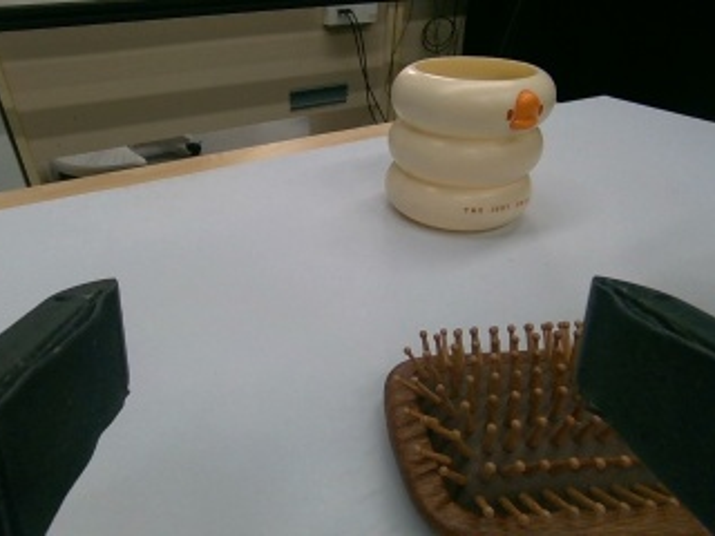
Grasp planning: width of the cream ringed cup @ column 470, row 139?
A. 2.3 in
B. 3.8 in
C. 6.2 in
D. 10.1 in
B.
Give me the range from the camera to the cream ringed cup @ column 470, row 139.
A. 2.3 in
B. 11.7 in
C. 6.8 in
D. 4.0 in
B.
